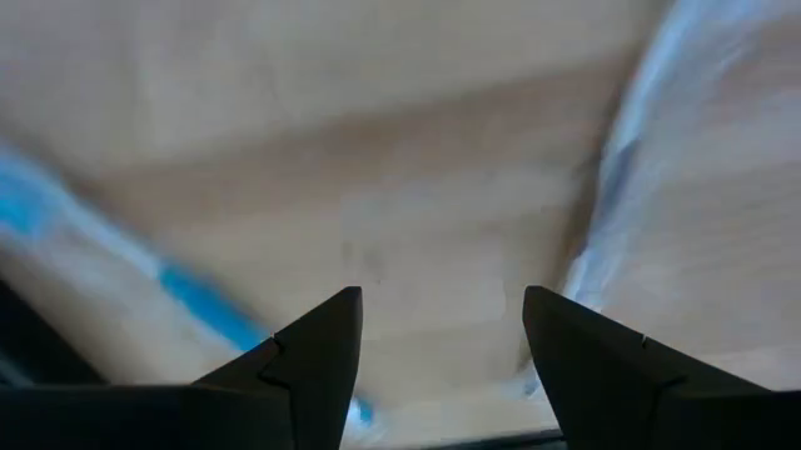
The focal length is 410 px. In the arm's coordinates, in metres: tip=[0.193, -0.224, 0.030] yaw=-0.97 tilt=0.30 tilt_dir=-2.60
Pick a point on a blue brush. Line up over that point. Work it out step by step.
Blue brush: at (189, 294)
Where the gripper would land: (434, 208)
Error right in the image ≈ -0.103 m
Error up in the image ≈ -0.044 m
Image right, in the arm's axes = (cos(yaw), sin(yaw)) = (cos(-0.97), sin(-0.97)) = (0.565, -0.825)
Image up, in the arm's axes = (-sin(yaw), cos(yaw)) = (0.825, 0.565)
Move = error right × image right + error up × image up = -0.103 × (0.565, -0.825) + (-0.044) × (0.825, 0.565) = (-0.094, 0.060) m
Target = tip + move = (0.193, -0.224) + (-0.094, 0.060) = (0.099, -0.164) m
Distance to move = √((-0.094)² + 0.060²) = 0.112 m
Lined up before moving (within 0.02 m)? 0.112 ≥ 0.02, so no
